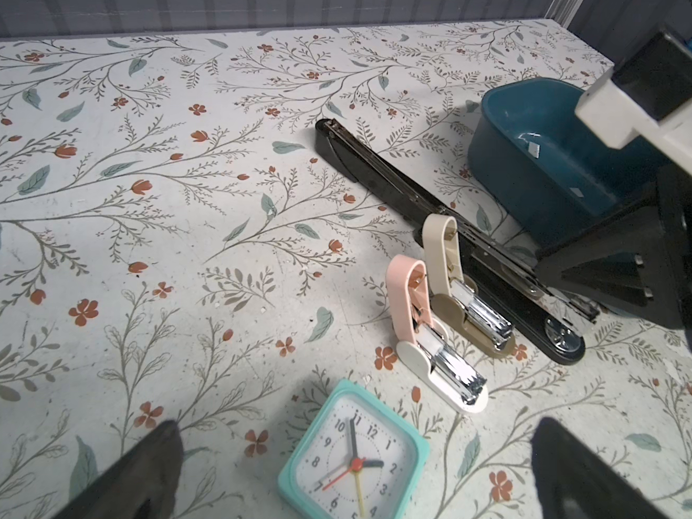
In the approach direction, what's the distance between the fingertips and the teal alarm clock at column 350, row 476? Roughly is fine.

approx. 5 cm

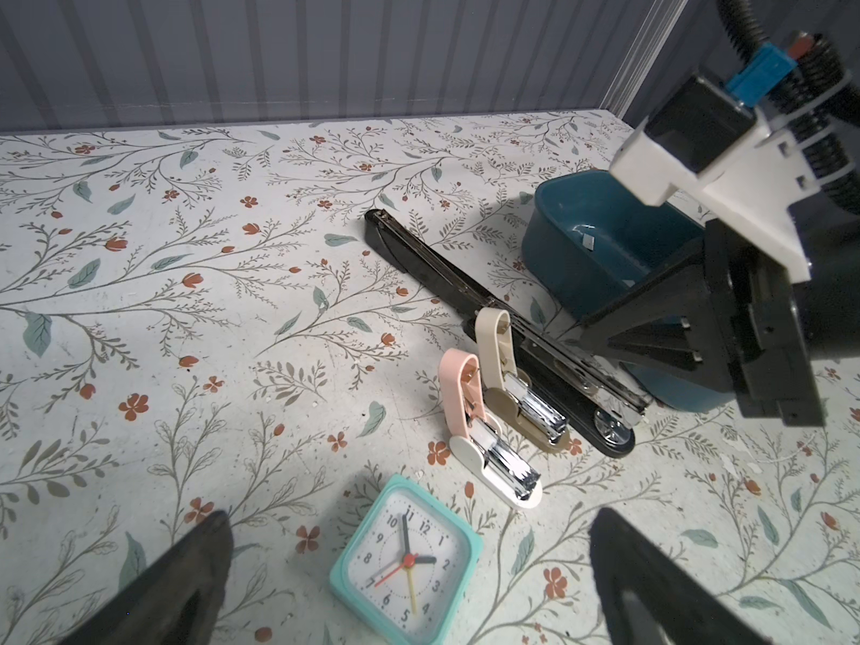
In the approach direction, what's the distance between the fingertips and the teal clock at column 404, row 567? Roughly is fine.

approx. 5 cm

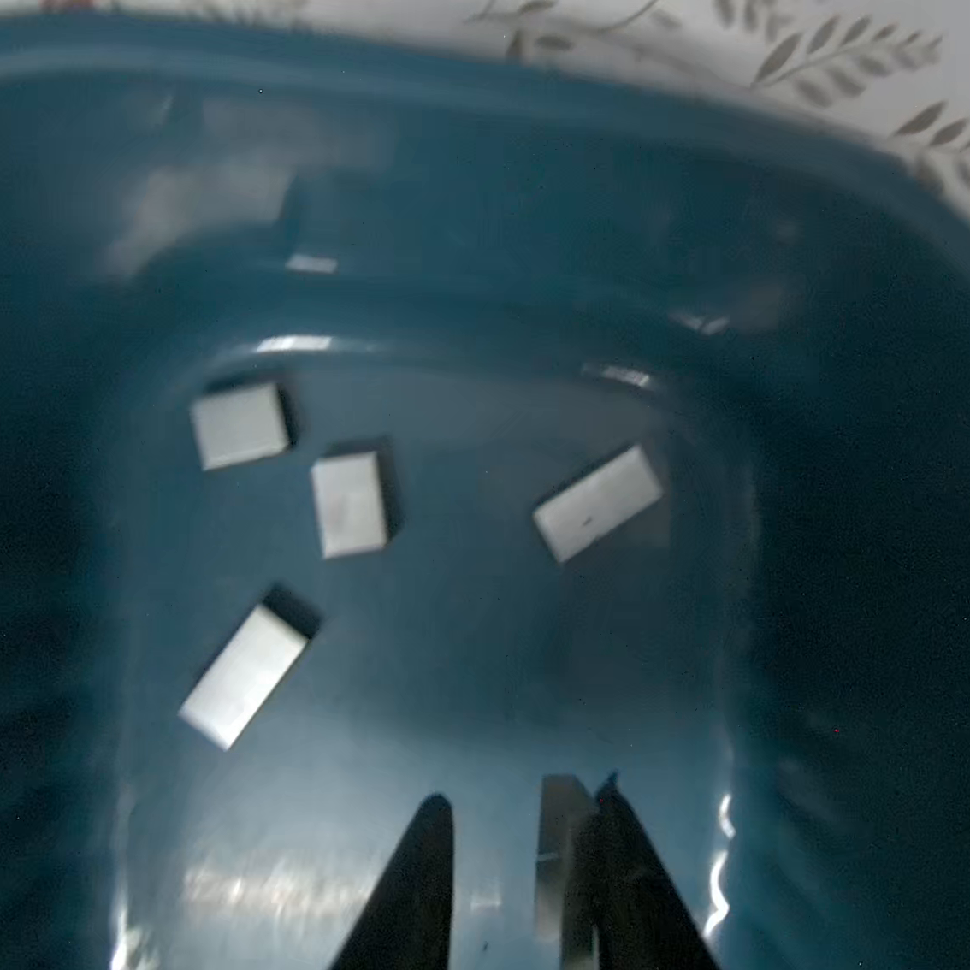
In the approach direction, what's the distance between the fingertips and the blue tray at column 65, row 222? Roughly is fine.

approx. 2 cm

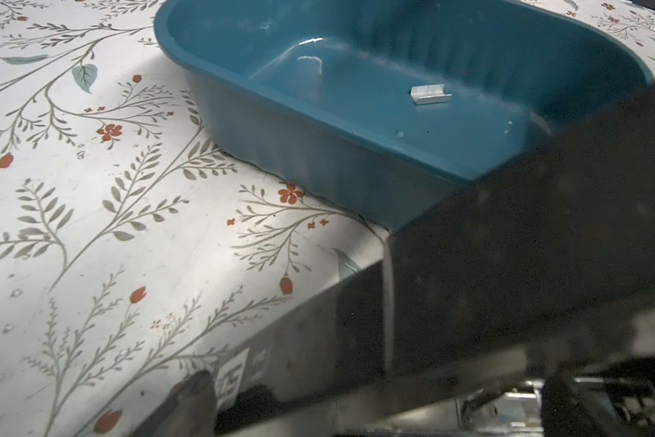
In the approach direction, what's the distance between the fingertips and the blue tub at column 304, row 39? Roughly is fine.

approx. 23 cm

